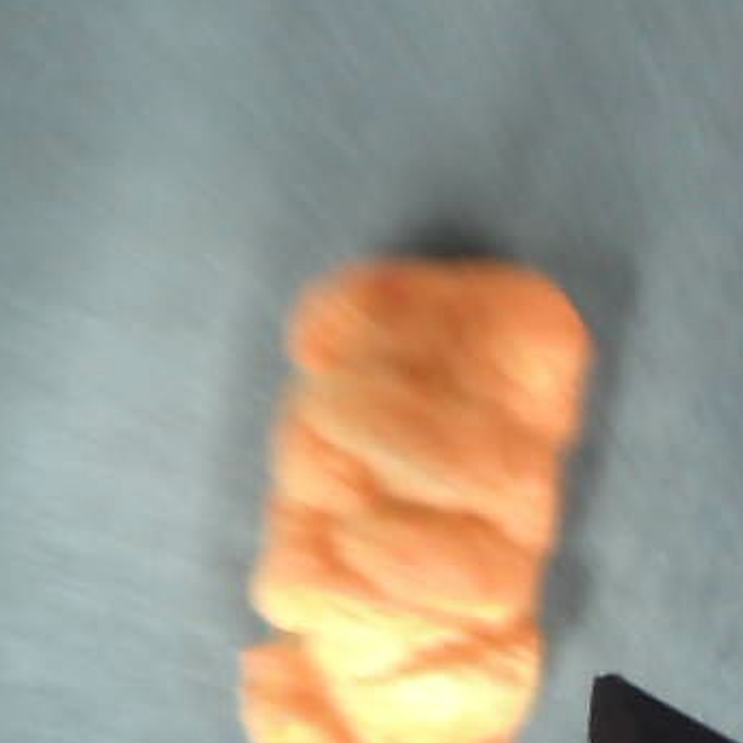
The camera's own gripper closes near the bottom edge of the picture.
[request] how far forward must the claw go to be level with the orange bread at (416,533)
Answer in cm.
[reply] around 6.3 cm
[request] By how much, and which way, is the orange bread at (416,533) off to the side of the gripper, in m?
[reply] 0.033 m right
